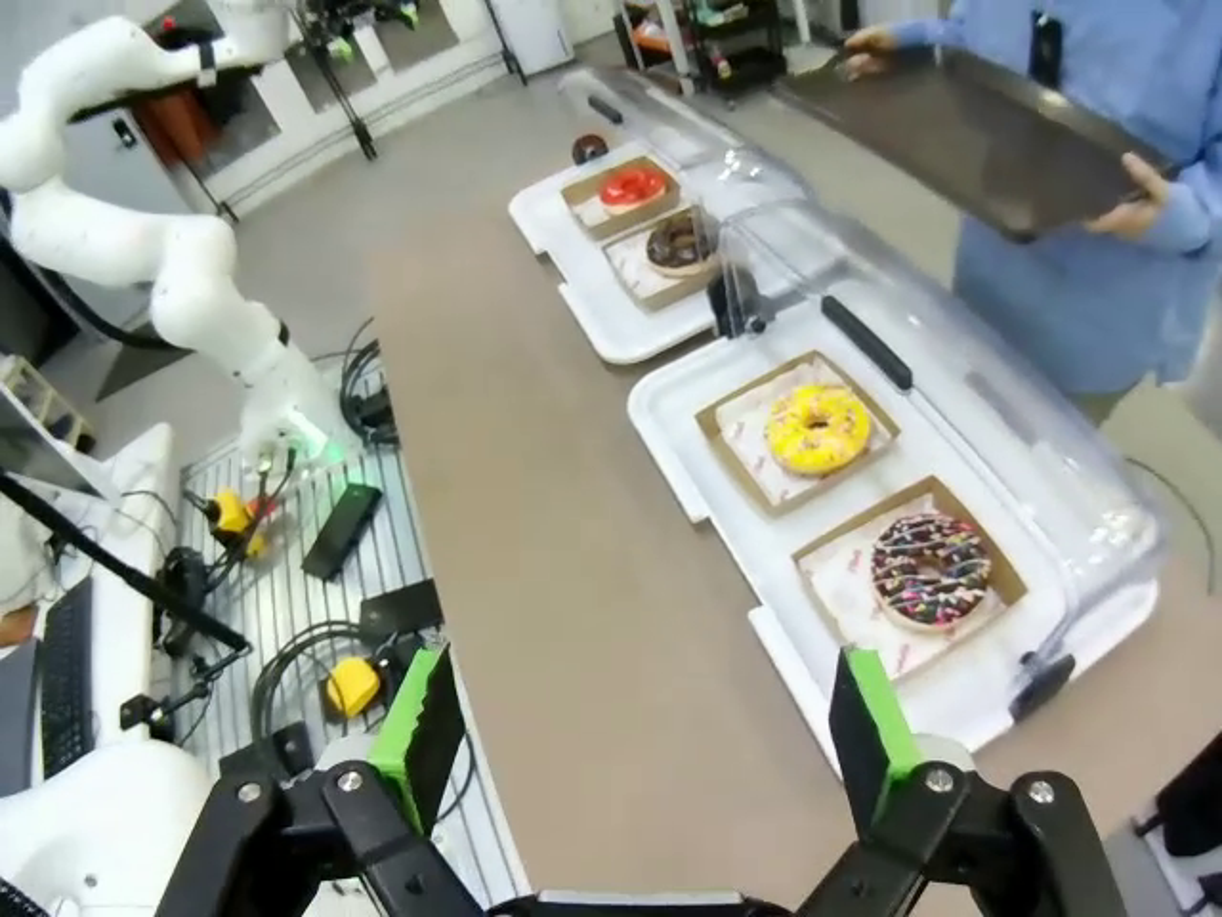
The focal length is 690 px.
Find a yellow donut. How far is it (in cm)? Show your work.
Location: (821, 421)
Edges: (766, 430), (869, 430)
Size in the image = 869 - 766 = 103 px
Real size: about 9.2 cm
Depth = focal length * real size / size in the image = 690 * 9.2 / 103 = 61.6 cm
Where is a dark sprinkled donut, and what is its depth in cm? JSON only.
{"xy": [930, 564], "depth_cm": 48.2}
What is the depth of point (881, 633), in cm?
49.9
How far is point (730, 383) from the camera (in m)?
0.68
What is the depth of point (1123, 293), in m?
0.53
